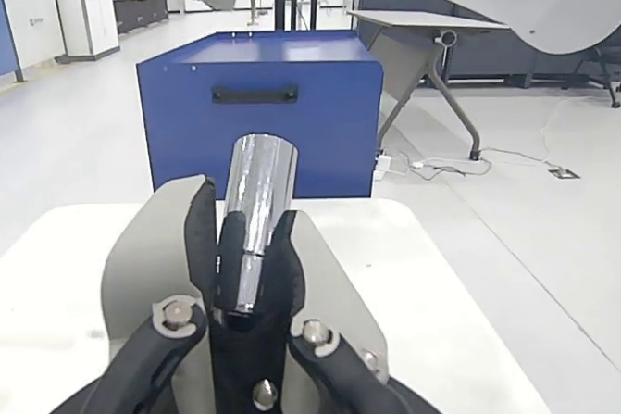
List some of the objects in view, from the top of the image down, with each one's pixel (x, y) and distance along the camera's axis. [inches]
- gray folding table: [409, 46]; 103.8 in
- blue metal box: [317, 91]; 28.1 in

